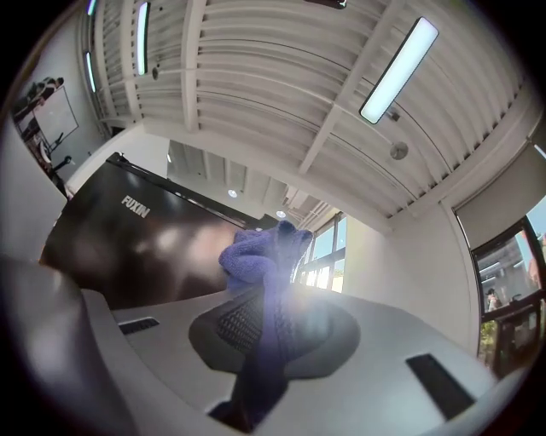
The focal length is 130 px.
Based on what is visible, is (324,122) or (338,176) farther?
(338,176)

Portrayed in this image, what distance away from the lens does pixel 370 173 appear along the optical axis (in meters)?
1.595

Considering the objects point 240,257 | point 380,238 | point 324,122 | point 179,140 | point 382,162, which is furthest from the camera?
point 380,238

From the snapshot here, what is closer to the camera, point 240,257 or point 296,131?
point 240,257

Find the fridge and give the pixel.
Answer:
[128,248]

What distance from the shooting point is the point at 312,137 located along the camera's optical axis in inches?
58.17

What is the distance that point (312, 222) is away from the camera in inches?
237.47

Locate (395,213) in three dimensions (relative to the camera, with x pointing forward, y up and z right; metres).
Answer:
(1.936, 0.115, 2.224)

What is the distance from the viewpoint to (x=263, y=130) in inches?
62.67

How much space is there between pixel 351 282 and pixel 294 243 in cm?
308.8

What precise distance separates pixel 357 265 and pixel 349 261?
0.975 feet

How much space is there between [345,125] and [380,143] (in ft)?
1.683

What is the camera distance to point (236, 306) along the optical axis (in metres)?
0.069

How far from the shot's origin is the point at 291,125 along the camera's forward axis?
1.438m

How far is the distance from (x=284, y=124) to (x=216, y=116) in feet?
3.497

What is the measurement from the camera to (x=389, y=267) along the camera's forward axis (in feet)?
5.557

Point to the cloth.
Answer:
[261, 255]

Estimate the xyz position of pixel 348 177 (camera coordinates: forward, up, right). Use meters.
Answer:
(1.798, 0.649, 1.094)

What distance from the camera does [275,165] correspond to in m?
1.773
